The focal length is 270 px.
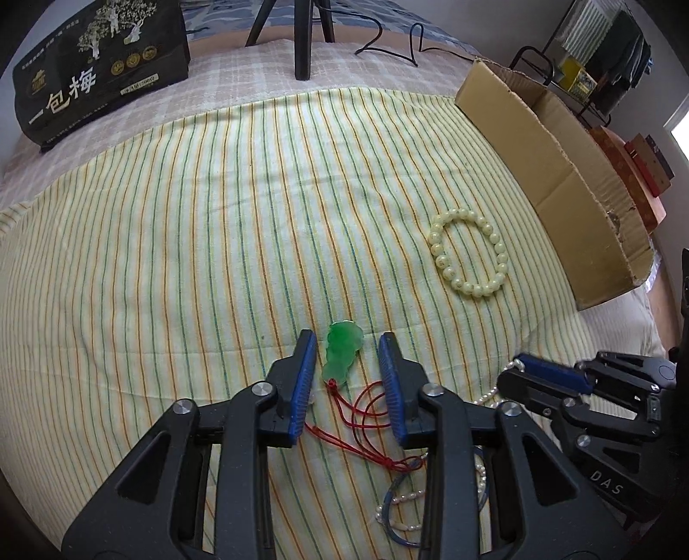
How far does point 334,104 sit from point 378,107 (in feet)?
0.124

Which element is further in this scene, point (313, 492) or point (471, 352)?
point (471, 352)

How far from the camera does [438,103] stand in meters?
0.226

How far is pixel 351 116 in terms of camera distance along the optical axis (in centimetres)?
18.6

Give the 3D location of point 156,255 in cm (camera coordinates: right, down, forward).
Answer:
(-10.5, -0.9, 12.1)

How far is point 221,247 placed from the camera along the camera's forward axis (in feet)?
0.423

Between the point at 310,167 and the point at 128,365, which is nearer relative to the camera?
the point at 128,365

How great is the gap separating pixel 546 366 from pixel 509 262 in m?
0.077

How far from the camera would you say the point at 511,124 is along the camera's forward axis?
173 millimetres

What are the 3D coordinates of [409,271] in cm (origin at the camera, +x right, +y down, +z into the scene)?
(3.5, 0.0, 14.2)

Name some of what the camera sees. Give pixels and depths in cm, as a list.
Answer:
- striped cloth (215, 258): 12.6 cm

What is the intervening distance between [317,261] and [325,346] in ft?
0.140

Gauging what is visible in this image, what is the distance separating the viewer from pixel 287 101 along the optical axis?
0.182 meters

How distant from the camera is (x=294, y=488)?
0.301 ft

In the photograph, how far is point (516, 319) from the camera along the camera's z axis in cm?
14.3

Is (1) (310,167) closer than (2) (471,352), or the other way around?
(2) (471,352)

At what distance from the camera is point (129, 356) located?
0.321 feet

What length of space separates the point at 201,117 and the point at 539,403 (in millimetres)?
297
